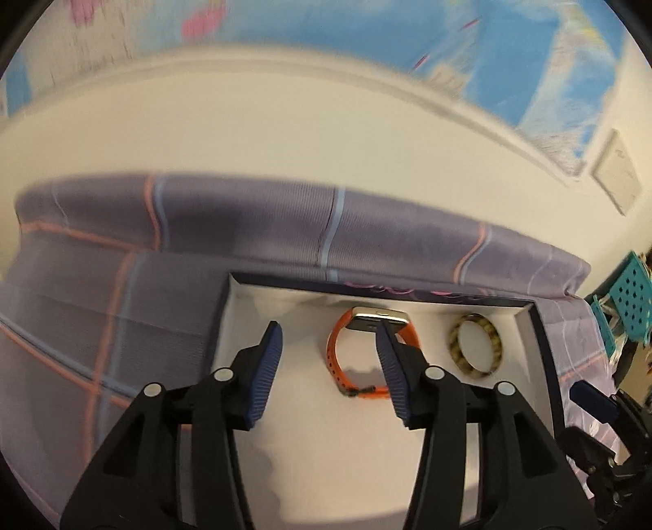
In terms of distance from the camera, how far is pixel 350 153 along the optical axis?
195 millimetres

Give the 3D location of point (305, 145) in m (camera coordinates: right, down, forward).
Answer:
(-0.019, -0.096, 0.188)

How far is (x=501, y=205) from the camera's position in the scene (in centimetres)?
23.4

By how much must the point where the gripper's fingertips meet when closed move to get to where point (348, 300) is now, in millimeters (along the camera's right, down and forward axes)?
(15, -8, 48)

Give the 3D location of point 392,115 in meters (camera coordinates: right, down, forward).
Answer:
(0.051, -0.116, 0.168)

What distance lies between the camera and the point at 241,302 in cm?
17.1

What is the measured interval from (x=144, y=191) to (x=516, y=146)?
1.173 feet

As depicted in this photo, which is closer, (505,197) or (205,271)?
(205,271)

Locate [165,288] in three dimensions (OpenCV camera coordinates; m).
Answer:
(-0.123, 0.019, 0.161)

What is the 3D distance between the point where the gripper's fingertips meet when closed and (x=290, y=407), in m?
0.061

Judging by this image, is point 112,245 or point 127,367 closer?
point 127,367

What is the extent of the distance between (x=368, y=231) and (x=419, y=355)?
0.153 m

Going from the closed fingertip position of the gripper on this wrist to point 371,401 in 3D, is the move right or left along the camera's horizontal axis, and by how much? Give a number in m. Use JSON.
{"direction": "right", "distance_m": 0.030}

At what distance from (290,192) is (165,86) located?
0.482 ft

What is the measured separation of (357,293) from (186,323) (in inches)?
4.87

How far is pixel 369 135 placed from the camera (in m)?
0.183

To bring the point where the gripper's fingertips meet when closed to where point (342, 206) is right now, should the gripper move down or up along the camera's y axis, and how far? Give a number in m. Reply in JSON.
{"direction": "up", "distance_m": 0.084}

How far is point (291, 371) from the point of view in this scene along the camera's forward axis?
0.499ft

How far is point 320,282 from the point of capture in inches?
6.66

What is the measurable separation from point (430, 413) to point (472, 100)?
0.717ft

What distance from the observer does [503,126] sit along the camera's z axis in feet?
0.536

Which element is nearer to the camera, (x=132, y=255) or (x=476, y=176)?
(x=132, y=255)

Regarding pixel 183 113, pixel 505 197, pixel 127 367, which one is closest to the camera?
pixel 127 367

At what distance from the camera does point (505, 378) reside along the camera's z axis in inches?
6.88

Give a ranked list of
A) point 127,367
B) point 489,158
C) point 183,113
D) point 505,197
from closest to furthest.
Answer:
point 127,367 → point 183,113 → point 489,158 → point 505,197

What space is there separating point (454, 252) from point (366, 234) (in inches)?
4.21

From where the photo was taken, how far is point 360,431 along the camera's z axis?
135 millimetres
